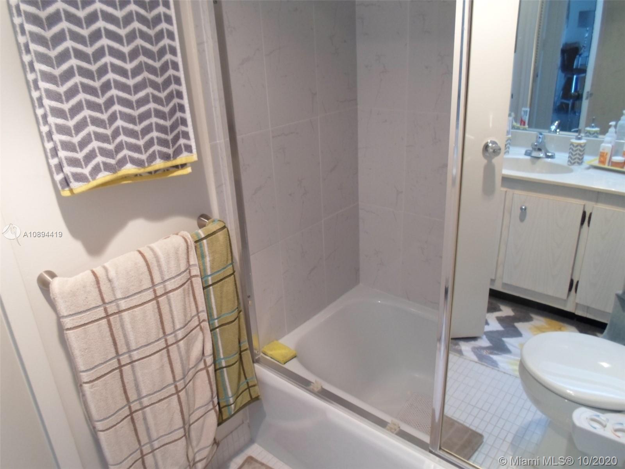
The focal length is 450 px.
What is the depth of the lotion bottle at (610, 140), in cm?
226.3
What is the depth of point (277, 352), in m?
1.673
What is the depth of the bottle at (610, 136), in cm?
226.3
